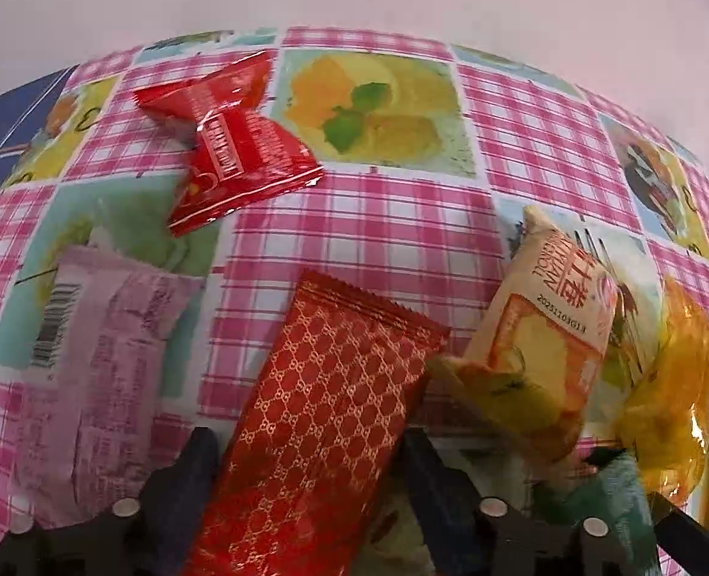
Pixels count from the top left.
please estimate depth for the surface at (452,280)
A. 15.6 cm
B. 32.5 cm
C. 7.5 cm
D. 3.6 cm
A.

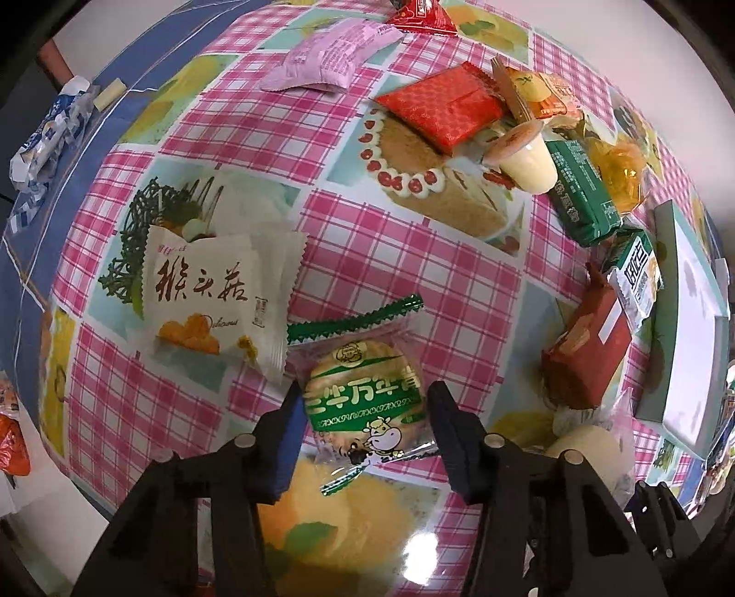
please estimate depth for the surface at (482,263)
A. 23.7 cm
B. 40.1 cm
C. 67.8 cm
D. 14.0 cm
D.

